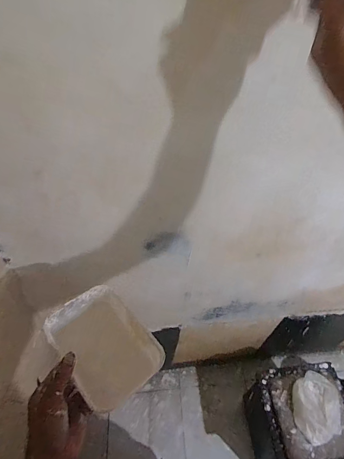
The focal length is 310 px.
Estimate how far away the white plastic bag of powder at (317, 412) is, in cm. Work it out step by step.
Endpoints: (311, 370), (321, 445)
Actual size ≈ 23.8 cm
Size in pixels = √((321 - 311)² + (445 - 370)²) = 76 px
Depth = focal length · actual size / size in pixels = 310 · 23.8 / 76 = 97.1 cm
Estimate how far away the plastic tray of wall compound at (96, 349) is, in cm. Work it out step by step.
Endpoints: (74, 298), (136, 391)
Actual size ≈ 16.5 cm
Size in pixels = √((136 - 74)² + (391 - 298)²) = 112 px
Depth = focal length · actual size / size in pixels = 310 · 16.5 / 112 = 45.7 cm
